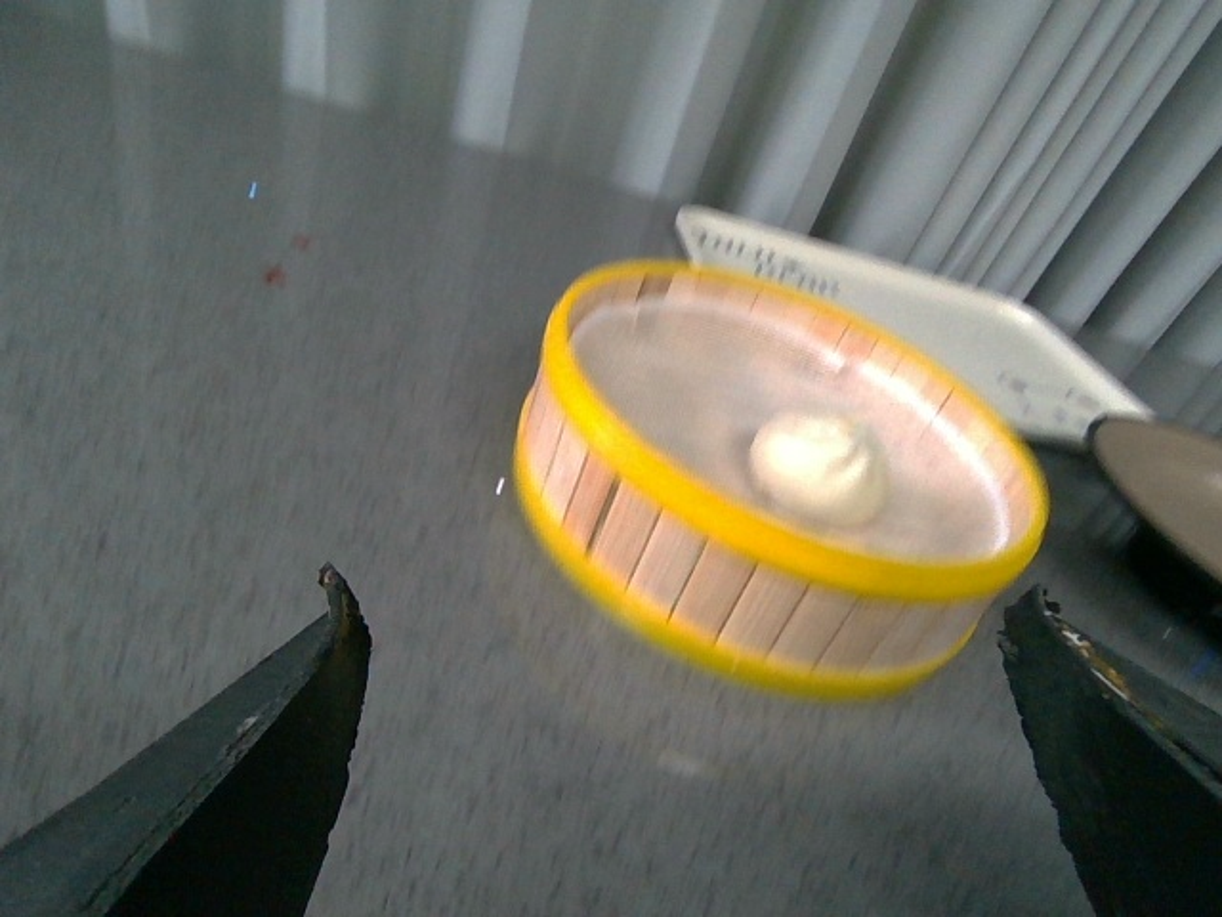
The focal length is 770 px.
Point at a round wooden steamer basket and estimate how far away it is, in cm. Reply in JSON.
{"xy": [787, 610], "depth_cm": 24.8}
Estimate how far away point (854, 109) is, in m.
0.67
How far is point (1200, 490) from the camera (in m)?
0.46
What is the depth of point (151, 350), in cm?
32.0
